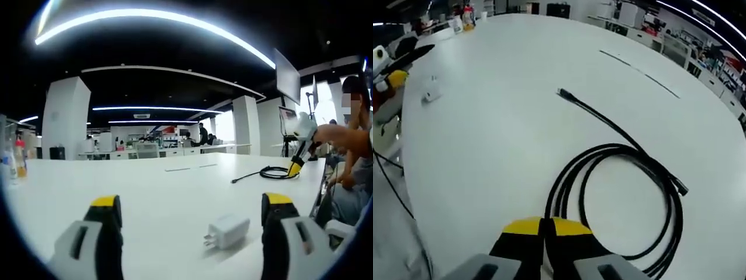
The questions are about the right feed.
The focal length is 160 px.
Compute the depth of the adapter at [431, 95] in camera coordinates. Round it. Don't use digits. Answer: twenty-one centimetres
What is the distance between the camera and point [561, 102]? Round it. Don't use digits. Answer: twenty-four centimetres
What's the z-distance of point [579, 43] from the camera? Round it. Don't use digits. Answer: fifty centimetres
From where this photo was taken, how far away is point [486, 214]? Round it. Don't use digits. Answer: twelve centimetres
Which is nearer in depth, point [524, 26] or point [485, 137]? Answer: point [485, 137]
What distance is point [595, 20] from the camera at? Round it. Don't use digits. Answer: two hundred twenty-nine centimetres
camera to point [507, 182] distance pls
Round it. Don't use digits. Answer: fifteen centimetres
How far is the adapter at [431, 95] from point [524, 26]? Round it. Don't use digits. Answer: seventy-one centimetres
